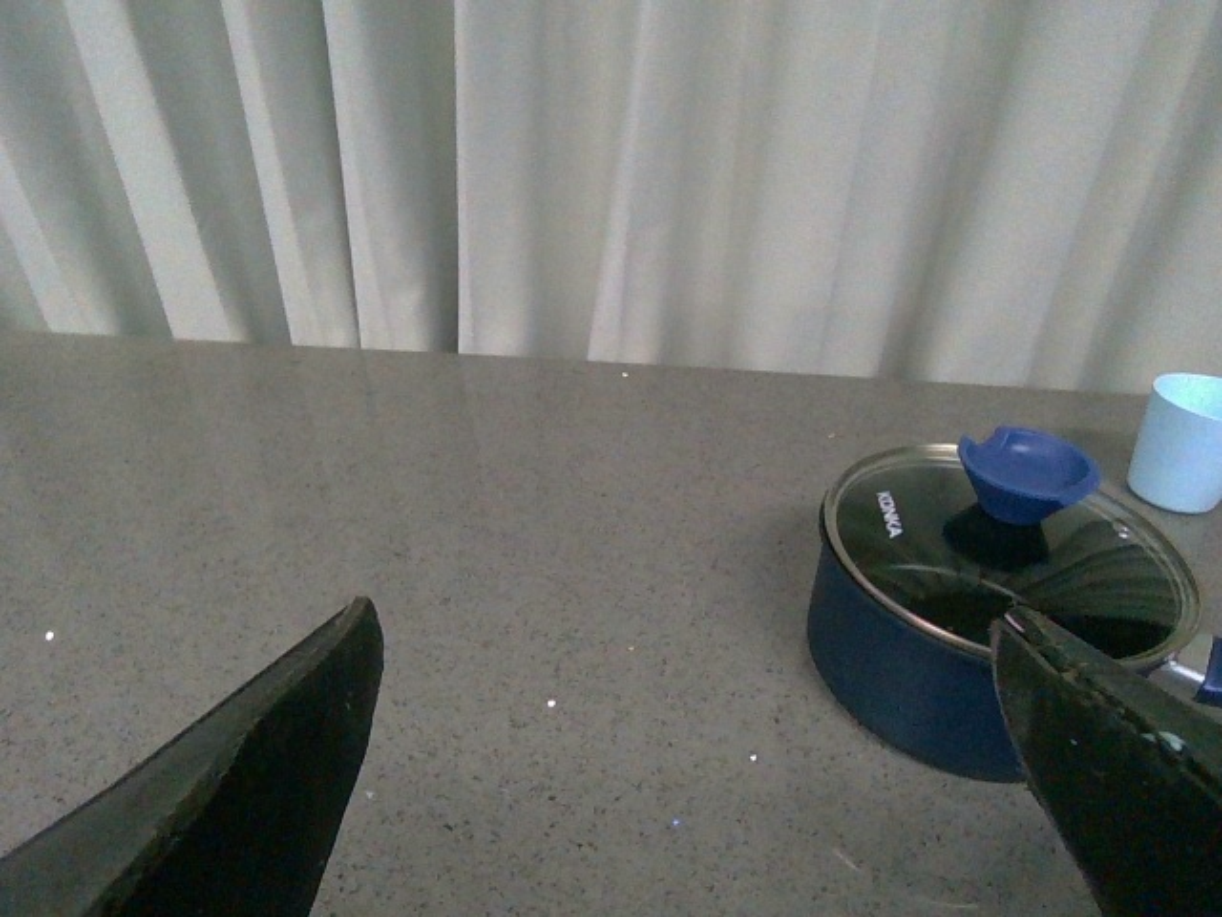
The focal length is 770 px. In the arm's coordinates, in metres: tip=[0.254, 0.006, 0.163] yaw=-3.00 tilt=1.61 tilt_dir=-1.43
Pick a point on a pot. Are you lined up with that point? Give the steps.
Pot: at (888, 587)
Going straight down, the gripper lands: below the picture
Offset right in the picture ≈ 0.121 m
Offset up in the picture ≈ 0.195 m
Picture right, in the arm's axes = (cos(yaw), sin(yaw)) = (cos(-3.00), sin(-3.00)) = (-0.990, -0.141)
Picture up, in the arm's axes = (-sin(yaw), cos(yaw)) = (0.141, -0.990)
Move = offset right * picture right + offset up * picture up = 0.121 * (-0.990, -0.141) + 0.195 * (0.141, -0.990) = (-0.092, -0.210) m
Target = tip + move = (0.254, 0.006) + (-0.092, -0.210) = (0.162, -0.204) m
Length of the move = sqrt((-0.092)^2 + (-0.210)^2) = 0.229 m
Lined up (within 0.02 m)? 0.229 >= 0.02, so no
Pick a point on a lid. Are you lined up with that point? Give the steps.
Lid: at (909, 530)
Going straight down, the gripper lands: below the picture
Offset right in the picture ≈ 0.144 m
Offset up in the picture ≈ 0.236 m
Picture right, in the arm's axes = (cos(yaw), sin(yaw)) = (cos(-3.00), sin(-3.00)) = (-0.990, -0.141)
Picture up, in the arm's axes = (-sin(yaw), cos(yaw)) = (0.141, -0.990)
Move = offset right * picture right + offset up * picture up = 0.144 * (-0.990, -0.141) + 0.236 * (0.141, -0.990) = (-0.109, -0.254) m
Target = tip + move = (0.254, 0.006) + (-0.109, -0.254) = (0.145, -0.248) m
Length of the move = sqrt((-0.109)^2 + (-0.254)^2) = 0.276 m
Lined up (within 0.02 m)? 0.276 >= 0.02, so no
